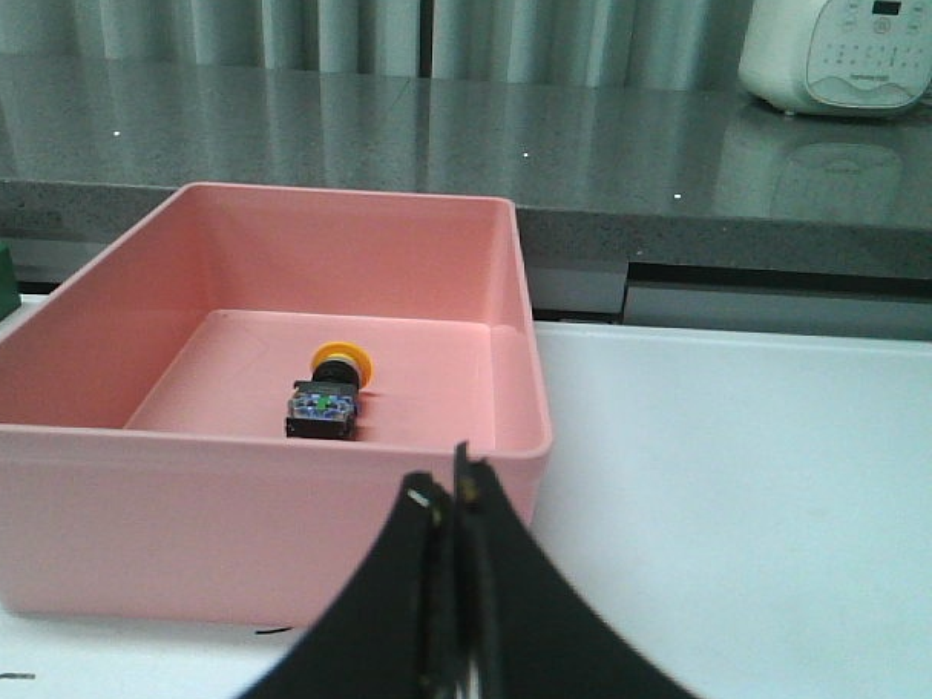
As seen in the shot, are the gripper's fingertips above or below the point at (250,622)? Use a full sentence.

In the shot, the gripper's fingertips are above the point at (250,622).

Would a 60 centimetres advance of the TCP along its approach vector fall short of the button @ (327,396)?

no

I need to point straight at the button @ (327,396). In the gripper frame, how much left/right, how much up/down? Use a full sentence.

Aligning the claw with the button @ (327,396) in the tool frame takes 0.068 metres to the left and 0.121 metres down.

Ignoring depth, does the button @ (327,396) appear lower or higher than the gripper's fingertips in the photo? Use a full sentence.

In the photo, the button @ (327,396) appears higher than the gripper's fingertips.

